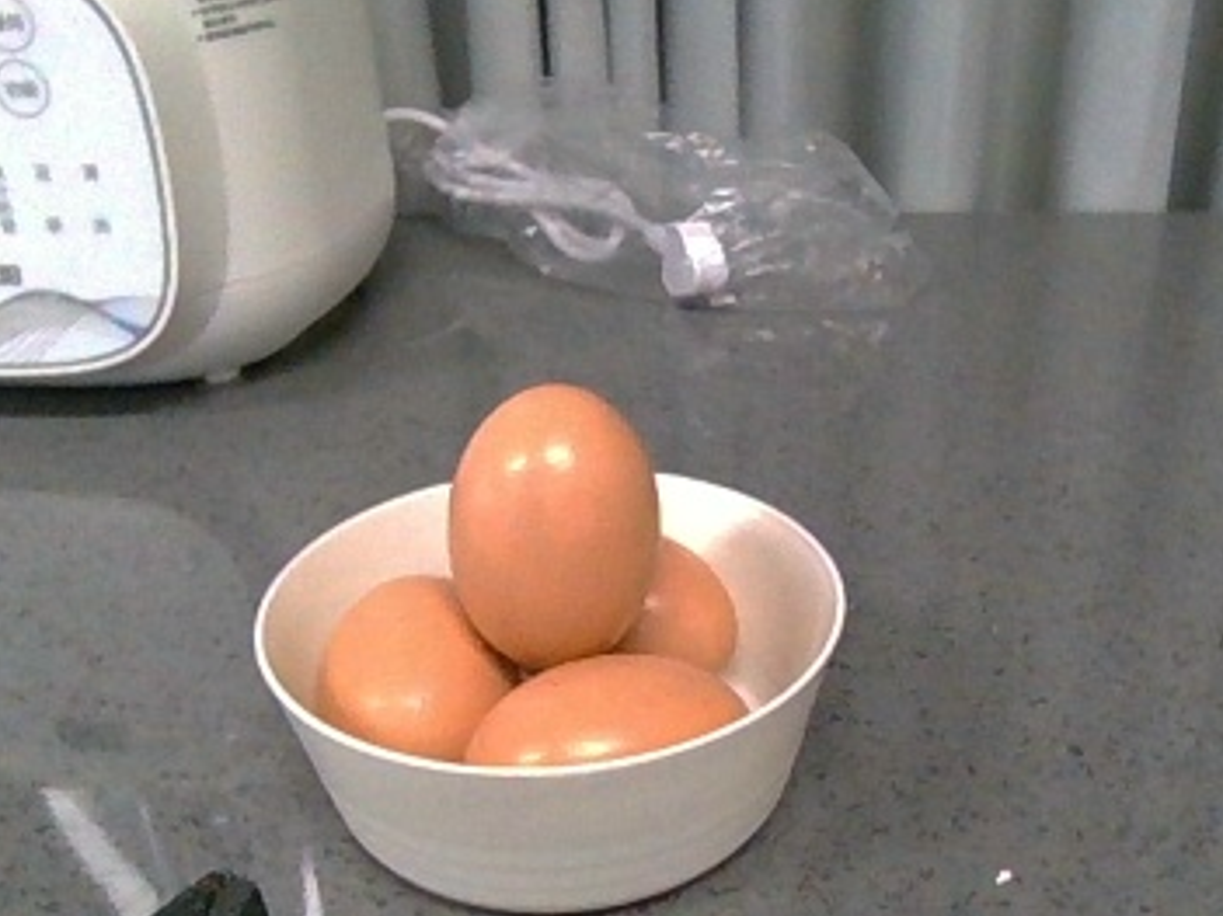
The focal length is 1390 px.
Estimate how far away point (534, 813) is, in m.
0.240
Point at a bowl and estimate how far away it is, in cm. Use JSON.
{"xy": [750, 764], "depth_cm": 25.7}
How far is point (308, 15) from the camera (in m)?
0.470
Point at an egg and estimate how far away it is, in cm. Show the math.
Position in the image: (555, 524)
Edge pixels: (554, 384), (554, 663)
Apparent size = 663 − 384 = 279 px
True size ≈ 5.4 cm
Depth = focal length × true size / apparent size = 1390 × 5.4 / 279 = 26.9 cm
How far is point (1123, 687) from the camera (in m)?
0.336
